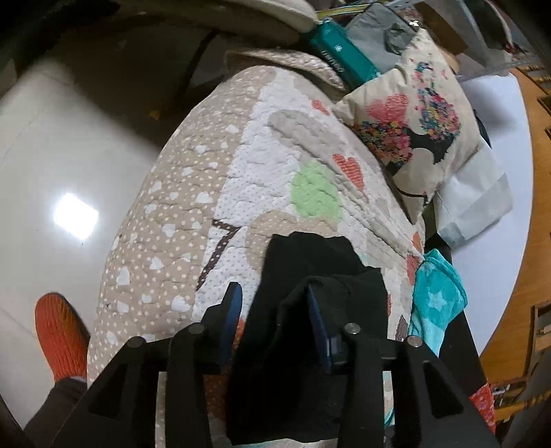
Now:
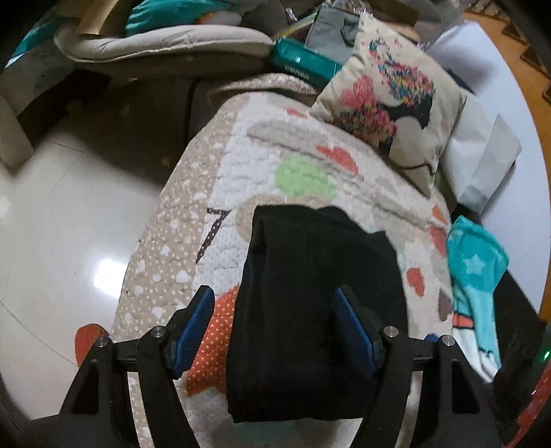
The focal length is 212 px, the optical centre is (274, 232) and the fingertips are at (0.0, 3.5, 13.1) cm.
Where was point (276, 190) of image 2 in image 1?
[290, 207]
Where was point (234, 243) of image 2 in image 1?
[241, 270]
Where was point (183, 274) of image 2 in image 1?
[180, 301]
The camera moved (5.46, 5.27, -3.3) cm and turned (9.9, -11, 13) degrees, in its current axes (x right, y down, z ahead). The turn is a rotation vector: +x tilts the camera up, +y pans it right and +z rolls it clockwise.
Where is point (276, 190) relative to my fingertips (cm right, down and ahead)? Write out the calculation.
Match in image 1: (290, 207)
Lens distortion: small
With the camera's turn undone = (290, 207) rotated by (-9.9, 11, -13) degrees = (329, 236)
Shift in x = 329 - 276 = 53 px
Pixels from centre = 329 - 274 = 55 px
Depth = (focal length · move right - pixels from centre · move ahead) / shift = (212 · 5.46 - 55 · (-3.3)) / 53 = (1157.52 - (-181.5)) / 53 = 1339.02 / 53 = 25.3 cm
Right of the camera = (x - centre x) · depth / focal length = (276 - 274) · 25.3 / 212 = 0.2 cm
Down from the camera = (y - centre y) · depth / focal length = (190 - 232) · 25.3 / 212 = -5.0 cm
Offset = (right, down, depth) - fingertips = (0.2, -5.0, 25.3) - (0.0, 3.5, 13.1) = (0.2, -8.5, 12.2) cm
Would closing now pinch that exact spot? no
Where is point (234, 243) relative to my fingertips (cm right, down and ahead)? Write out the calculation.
Match in image 1: (241, 270)
Lens distortion: small
With the camera's turn undone = (241, 270) rotated by (-9.9, 11, -13) degrees = (295, 311)
Shift in y = 311 - 243 = 68 px
Pixels from centre = 311 - 232 = 79 px
Depth = (focal length · move down - pixels from centre · move ahead) / shift = (212 · 5.27 - 79 · (-3.3)) / 68 = (1117.24 - (-260.7)) / 68 = 1377.94 / 68 = 20.3 cm
Right of the camera = (x - centre x) · depth / focal length = (234 - 274) · 20.3 / 212 = -3.8 cm
Down from the camera = (y - centre y) · depth / focal length = (243 - 232) · 20.3 / 212 = 1.1 cm
Offset = (right, down, depth) - fingertips = (-3.8, 1.1, 20.3) - (0.0, 3.5, 13.1) = (-3.8, -2.4, 7.2) cm
Would closing now pinch that exact spot? no
